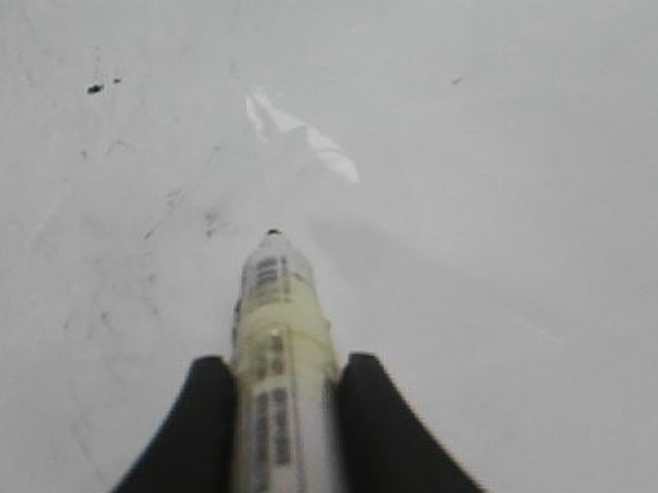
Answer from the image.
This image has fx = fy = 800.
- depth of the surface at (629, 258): 174 mm.
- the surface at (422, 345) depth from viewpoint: 194 mm.
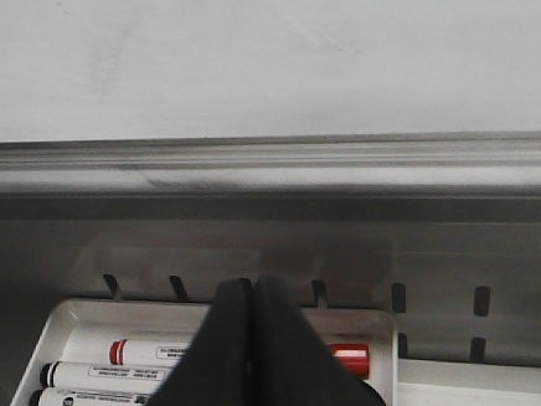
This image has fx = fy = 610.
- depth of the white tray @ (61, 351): 361 mm.
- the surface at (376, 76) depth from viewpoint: 211 mm.
